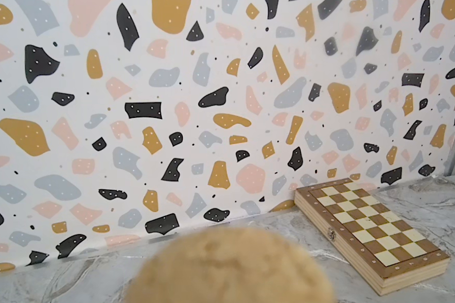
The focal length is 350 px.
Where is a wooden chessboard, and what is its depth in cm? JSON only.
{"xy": [396, 257], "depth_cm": 50.3}
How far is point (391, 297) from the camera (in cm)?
48.3
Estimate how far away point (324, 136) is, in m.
0.645
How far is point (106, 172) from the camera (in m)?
0.532
